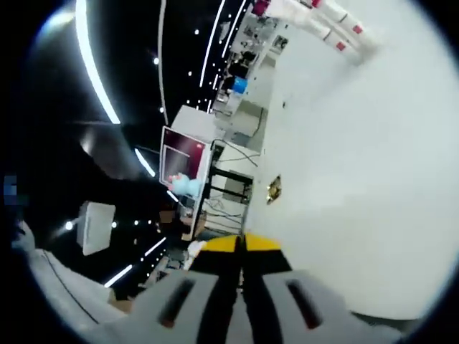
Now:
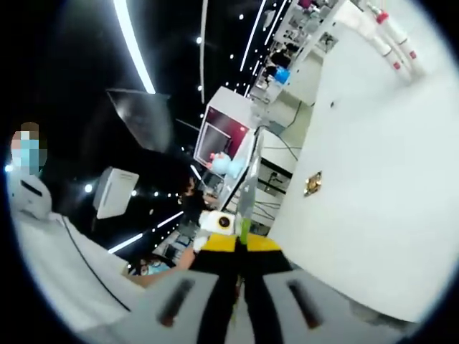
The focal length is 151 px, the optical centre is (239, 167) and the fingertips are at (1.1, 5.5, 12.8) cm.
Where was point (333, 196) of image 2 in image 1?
[294, 198]
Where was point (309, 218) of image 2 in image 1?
[274, 225]
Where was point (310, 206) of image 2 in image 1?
[273, 213]
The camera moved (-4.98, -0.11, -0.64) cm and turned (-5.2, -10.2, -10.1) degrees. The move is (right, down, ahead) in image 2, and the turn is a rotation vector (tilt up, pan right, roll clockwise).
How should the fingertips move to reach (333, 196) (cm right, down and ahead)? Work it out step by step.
Same point in image 1: (294, 198)
Lens distortion: too large to triangulate
Depth by eye ≈ 26.6 cm
Right of the camera ≈ 19.5 cm
Down from the camera ≈ 6.0 cm
From the fingertips = (right, down, depth) − fingertips = (19.5, 6.0, 26.6) − (1.1, 5.5, 12.8) = (18.4, 0.5, 13.8) cm
Is that point where the fingertips would close? no
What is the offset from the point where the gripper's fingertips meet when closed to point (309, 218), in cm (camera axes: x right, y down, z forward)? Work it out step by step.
Same point in image 1: (274, 225)
Lens distortion: too large to triangulate
Depth by eye ≈ 30.8 cm
Right of the camera ≈ 16.2 cm
Down from the camera ≈ 11.7 cm
From the fingertips = (right, down, depth) − fingertips = (16.2, 11.7, 30.8) − (1.1, 5.5, 12.8) = (15.1, 6.2, 18.0) cm
Is that point where the fingertips would close? no
